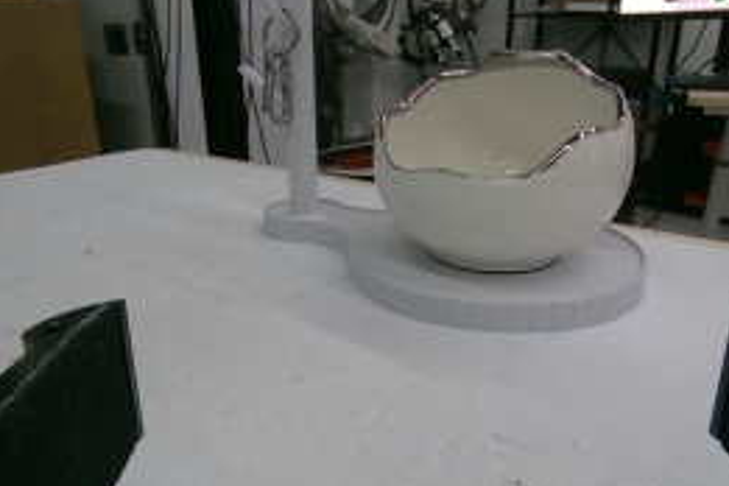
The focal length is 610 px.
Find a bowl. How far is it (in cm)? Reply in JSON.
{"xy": [506, 143], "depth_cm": 36.6}
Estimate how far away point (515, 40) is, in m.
3.08
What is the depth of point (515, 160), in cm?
36.6
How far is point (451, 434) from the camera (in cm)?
22.0
